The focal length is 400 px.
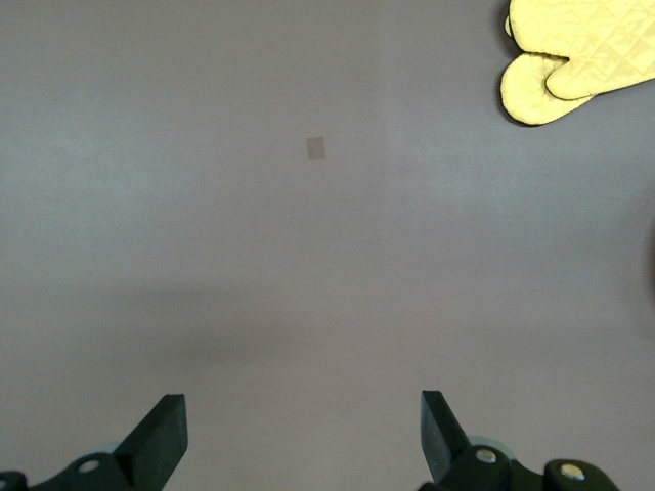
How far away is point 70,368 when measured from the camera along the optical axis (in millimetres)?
589

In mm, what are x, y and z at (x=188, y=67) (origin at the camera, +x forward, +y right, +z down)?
(549, -198, -255)

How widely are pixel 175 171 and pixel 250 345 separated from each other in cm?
27.3

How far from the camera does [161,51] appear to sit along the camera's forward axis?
0.55 metres

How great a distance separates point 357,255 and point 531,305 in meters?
0.27

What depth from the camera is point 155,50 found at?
0.55 meters

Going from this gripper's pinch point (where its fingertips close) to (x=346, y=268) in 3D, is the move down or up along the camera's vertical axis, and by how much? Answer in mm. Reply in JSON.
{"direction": "up", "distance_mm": 35}

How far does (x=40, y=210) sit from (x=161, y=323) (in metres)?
0.24

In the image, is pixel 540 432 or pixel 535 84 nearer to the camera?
pixel 535 84

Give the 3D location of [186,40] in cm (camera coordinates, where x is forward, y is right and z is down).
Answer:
(54.6, -20.0, -29.1)

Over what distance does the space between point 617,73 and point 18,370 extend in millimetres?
949

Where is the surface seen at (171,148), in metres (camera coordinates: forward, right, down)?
(0.559, -0.226, -0.143)

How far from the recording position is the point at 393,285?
0.58 metres

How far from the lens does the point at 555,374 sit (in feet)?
1.93

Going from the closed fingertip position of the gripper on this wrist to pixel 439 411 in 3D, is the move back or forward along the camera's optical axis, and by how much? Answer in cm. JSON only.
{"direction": "back", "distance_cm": 3.4}

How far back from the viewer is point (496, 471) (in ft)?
0.32

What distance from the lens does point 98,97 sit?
55.3 cm

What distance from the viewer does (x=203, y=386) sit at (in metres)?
0.59

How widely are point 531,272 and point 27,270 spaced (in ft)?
2.42

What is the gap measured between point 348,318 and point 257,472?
27.7 cm

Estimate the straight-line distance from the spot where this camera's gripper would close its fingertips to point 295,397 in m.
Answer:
0.46

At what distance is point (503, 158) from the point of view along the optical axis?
22.03 inches

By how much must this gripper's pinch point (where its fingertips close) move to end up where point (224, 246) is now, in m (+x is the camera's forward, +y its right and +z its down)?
(0.407, -0.142, -0.068)

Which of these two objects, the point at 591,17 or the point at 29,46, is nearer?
the point at 591,17
